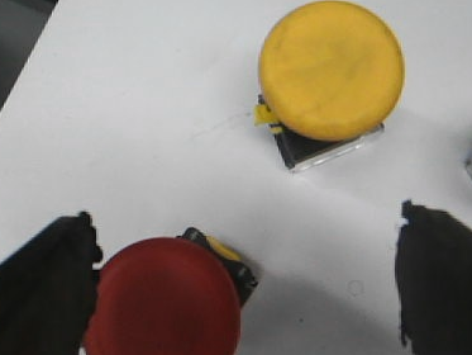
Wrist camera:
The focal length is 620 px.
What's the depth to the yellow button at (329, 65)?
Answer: Around 6.7 in.
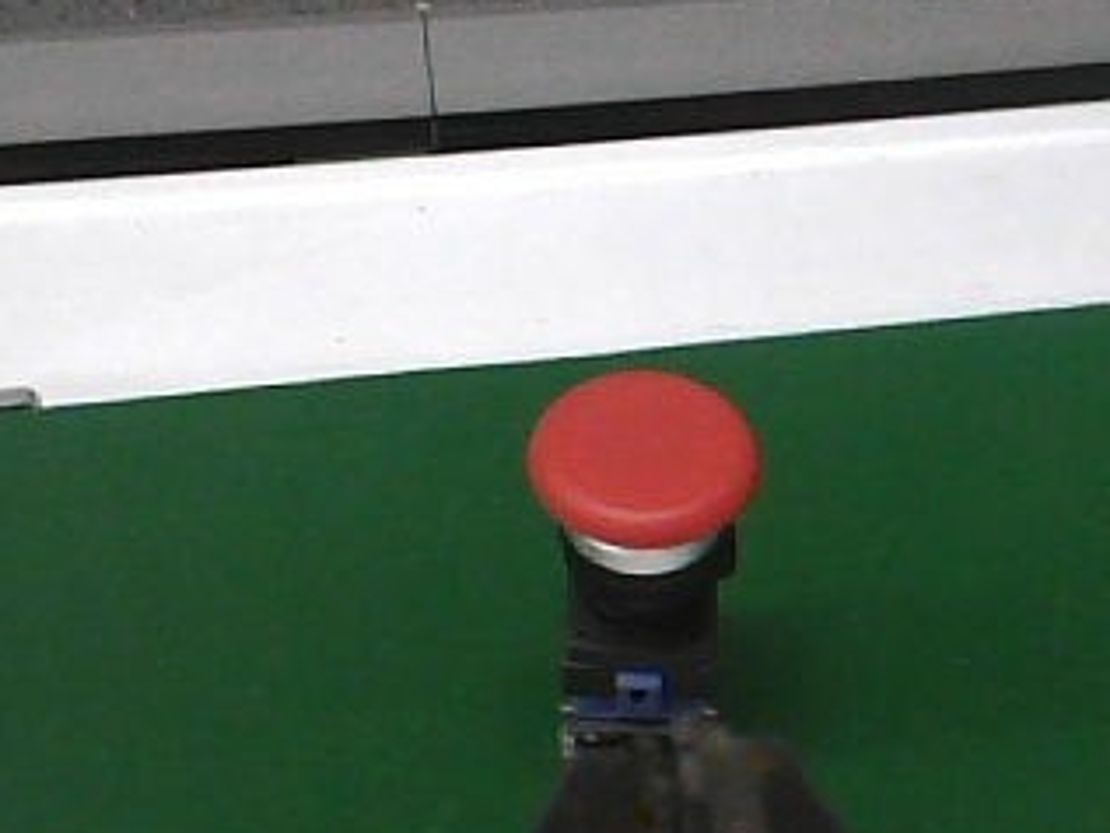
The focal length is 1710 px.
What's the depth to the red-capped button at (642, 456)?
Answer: Around 10.9 in.
